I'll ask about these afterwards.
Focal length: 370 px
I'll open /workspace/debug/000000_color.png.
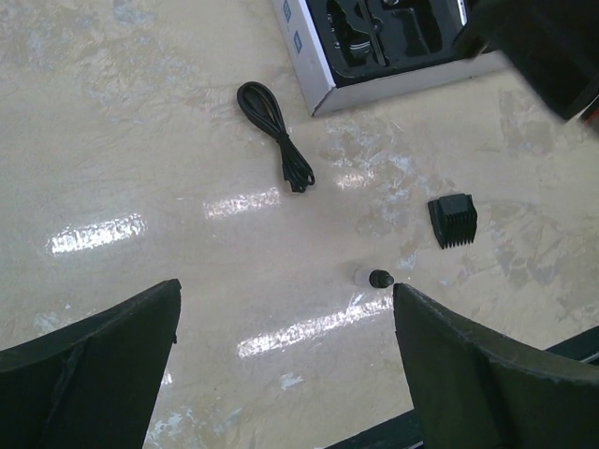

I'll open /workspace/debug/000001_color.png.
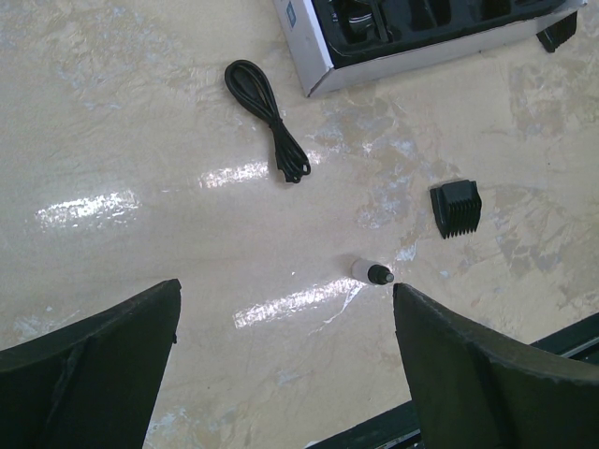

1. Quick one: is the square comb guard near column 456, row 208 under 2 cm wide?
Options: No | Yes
No
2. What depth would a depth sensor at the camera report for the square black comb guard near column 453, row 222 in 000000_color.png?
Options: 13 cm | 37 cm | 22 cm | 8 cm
37 cm
